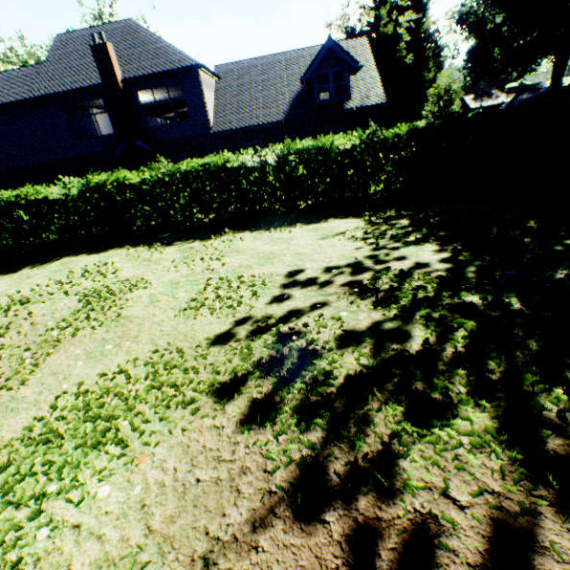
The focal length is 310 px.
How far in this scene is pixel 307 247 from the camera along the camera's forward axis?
7.65m

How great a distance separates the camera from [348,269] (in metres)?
6.07

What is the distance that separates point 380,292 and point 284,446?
3023mm

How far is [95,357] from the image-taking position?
4.90 metres

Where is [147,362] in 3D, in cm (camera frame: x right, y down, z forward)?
(-200, 114, 445)

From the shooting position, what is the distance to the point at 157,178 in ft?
35.6

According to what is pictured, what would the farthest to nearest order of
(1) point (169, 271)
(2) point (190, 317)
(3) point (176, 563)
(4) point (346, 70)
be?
(4) point (346, 70) → (1) point (169, 271) → (2) point (190, 317) → (3) point (176, 563)

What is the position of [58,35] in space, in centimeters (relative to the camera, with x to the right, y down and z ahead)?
(-1579, -1738, 2148)

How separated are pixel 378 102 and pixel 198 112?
10729 mm

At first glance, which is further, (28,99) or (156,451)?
(28,99)

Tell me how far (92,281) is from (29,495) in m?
6.35

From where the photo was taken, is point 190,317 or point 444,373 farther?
point 190,317

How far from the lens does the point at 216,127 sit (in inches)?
751

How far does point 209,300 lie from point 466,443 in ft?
15.3

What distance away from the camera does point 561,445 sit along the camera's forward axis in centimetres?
242

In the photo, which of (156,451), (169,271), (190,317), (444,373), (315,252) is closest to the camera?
(156,451)

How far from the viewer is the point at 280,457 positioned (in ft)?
9.10

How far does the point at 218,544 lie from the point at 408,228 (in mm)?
7459

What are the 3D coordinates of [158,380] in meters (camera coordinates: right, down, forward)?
(-1.68, 1.26, 4.03)

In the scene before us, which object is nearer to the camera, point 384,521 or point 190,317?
point 384,521

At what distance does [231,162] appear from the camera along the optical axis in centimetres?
1083

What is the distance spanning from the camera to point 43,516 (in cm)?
263

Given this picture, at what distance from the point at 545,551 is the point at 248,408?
2.51 m
